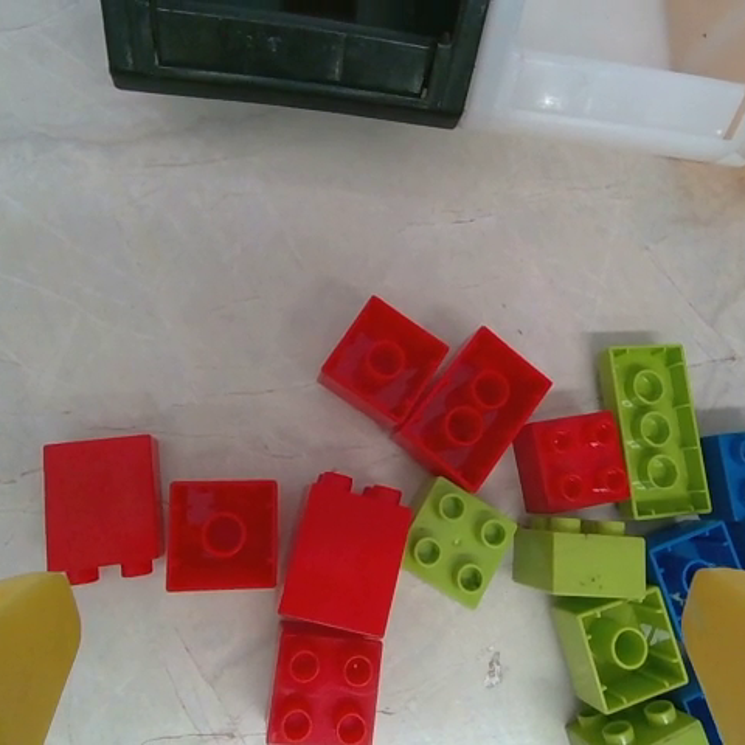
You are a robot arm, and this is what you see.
Taking the smooth-sided red lego at (101, 481) as the fixed target, in which direction, right or left, must the white open-topped rectangular plastic bin at (682, 78) travel within the frame?
Options: left | right
Answer: left
with the smooth-sided red lego at (101, 481) as reference, is the white open-topped rectangular plastic bin at (682, 78) up or down in the image
Options: down | up
Answer: up
